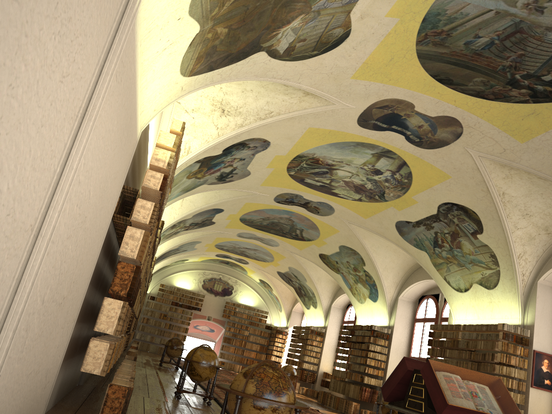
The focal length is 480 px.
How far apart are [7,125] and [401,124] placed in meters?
10.3

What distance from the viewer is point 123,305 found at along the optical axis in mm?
6991

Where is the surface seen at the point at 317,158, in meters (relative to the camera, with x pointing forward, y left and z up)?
(14.40, -1.24, 1.74)

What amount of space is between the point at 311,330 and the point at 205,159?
17680 mm

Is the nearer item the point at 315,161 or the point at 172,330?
the point at 315,161

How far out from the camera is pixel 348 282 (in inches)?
941

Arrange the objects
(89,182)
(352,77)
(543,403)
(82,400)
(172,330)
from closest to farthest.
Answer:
(89,182), (82,400), (352,77), (543,403), (172,330)

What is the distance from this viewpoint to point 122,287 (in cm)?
704

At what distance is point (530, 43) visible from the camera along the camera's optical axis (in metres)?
8.18

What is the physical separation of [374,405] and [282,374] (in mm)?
15640

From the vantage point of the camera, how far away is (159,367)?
831 inches

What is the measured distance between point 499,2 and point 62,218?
716 centimetres

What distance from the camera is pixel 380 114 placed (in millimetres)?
11310

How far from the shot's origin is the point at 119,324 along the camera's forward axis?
22.7ft

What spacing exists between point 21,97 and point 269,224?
20528 mm

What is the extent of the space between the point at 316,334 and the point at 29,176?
2614cm

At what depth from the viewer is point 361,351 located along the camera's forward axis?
20.9m

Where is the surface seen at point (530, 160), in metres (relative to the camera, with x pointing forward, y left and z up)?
(10.95, -5.82, 1.28)

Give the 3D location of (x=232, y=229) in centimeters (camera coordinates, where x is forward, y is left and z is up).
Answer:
(2495, 227, -70)

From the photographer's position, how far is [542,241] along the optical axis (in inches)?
524

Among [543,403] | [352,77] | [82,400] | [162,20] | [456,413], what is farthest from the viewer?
[543,403]

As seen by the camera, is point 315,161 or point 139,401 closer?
point 139,401

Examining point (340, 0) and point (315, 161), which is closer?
point (340, 0)
